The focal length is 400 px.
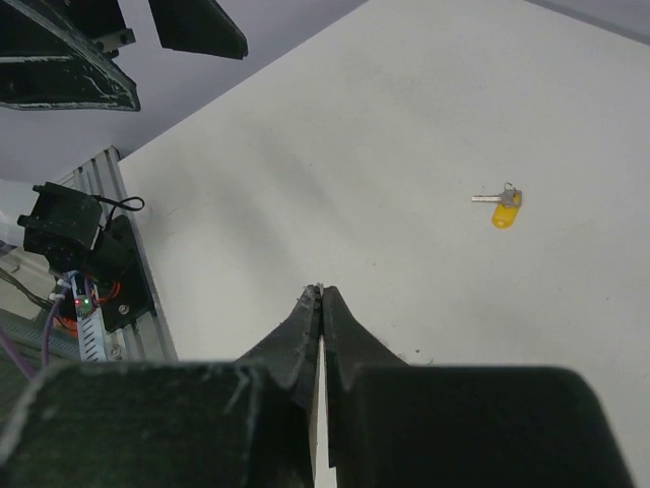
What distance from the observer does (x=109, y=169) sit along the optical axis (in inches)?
28.62

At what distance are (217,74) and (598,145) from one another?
25.77 inches

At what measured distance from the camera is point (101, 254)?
516 millimetres

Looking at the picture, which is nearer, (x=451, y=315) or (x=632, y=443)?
(x=632, y=443)

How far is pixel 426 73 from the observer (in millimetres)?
594

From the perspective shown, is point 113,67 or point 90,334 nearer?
point 113,67

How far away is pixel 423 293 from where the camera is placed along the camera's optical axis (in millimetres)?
417

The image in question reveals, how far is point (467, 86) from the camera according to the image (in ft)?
1.816

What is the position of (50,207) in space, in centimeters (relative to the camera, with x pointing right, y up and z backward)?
(-32.2, 4.5, -45.6)

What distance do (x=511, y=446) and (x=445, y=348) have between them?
37.4 centimetres

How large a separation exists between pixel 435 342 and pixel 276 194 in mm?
297

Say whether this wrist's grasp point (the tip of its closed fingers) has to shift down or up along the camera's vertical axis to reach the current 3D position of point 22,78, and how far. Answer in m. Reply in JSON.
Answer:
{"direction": "up", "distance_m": 0.104}

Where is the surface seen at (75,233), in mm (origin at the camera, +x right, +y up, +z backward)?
(-295, 16, -460)

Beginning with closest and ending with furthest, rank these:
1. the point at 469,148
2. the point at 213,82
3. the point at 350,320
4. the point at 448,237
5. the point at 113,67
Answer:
the point at 350,320 → the point at 113,67 → the point at 448,237 → the point at 469,148 → the point at 213,82

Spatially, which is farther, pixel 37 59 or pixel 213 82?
pixel 213 82

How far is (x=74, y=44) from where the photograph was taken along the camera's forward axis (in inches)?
7.14

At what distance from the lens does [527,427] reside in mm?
31

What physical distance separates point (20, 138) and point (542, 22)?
86.9 cm

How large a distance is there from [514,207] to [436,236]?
8.9 centimetres

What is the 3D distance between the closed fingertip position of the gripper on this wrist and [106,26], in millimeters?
249

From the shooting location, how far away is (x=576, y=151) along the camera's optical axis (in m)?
0.448

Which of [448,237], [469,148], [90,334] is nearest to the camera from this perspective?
[448,237]

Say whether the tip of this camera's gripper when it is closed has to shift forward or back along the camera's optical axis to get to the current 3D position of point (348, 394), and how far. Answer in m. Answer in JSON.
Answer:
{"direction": "back", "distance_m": 0.107}

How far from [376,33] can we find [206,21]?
1.704 feet

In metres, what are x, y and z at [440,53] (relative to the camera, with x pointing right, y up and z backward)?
(0.177, 0.300, -0.609)

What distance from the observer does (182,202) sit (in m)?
0.609

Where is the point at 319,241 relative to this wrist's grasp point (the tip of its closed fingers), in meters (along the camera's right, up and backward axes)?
(-0.007, 0.024, -0.343)
